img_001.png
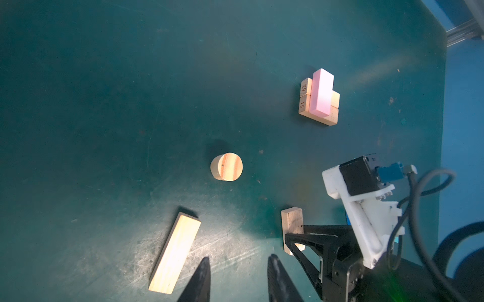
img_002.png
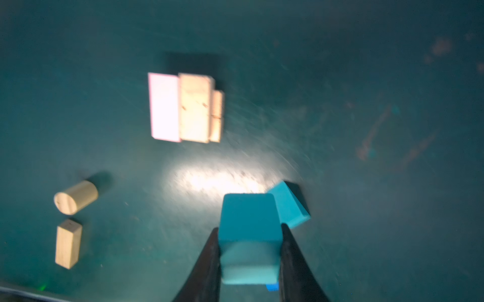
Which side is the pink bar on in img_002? left
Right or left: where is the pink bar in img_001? right
